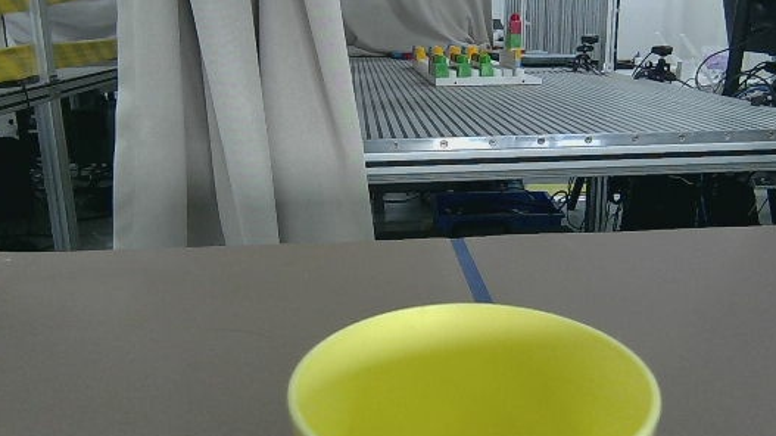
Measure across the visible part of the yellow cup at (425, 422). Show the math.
Actual span ≈ 7.1 cm
Endpoints: (293, 422), (655, 422)
Span in pixels = 655 - 293 = 362 px
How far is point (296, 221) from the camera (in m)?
1.010
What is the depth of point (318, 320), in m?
0.383
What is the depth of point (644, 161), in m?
1.136
